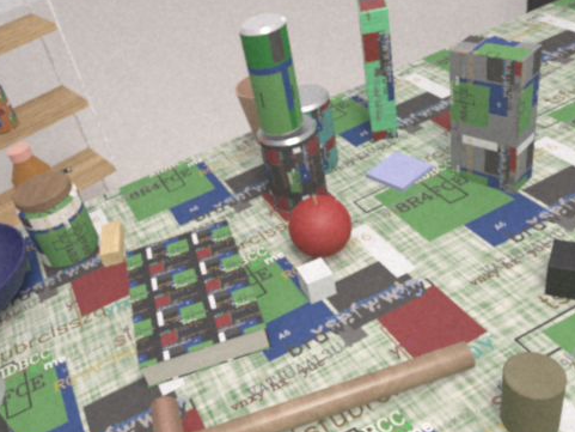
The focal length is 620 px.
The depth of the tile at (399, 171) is 82.7 centimetres.
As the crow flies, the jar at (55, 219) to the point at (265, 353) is 32.4 centimetres.
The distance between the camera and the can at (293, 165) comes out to 75.5 centimetres.
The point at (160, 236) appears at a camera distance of 81.7 centimetres.
